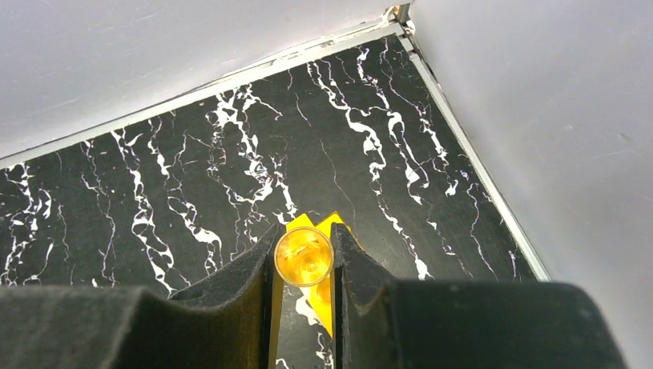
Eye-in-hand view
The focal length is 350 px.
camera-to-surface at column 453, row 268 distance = 37.2 cm
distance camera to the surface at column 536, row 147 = 34.9 cm
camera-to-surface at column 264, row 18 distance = 41.8 cm
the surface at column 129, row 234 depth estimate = 38.9 cm
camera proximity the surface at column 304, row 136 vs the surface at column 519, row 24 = the surface at column 519, row 24
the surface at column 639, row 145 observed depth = 25.3 cm
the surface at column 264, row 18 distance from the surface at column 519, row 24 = 27.6 cm
